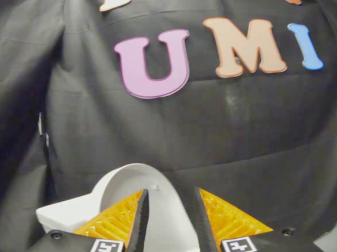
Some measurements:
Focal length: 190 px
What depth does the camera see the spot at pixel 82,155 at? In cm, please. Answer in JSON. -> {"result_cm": 68.0}
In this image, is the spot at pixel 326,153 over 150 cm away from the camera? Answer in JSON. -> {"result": false}
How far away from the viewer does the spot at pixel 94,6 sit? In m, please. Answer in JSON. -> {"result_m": 0.802}
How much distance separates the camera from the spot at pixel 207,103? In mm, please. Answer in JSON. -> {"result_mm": 704}
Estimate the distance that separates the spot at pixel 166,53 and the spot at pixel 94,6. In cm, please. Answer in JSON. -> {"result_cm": 59.5}
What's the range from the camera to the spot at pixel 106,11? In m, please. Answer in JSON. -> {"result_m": 0.791}
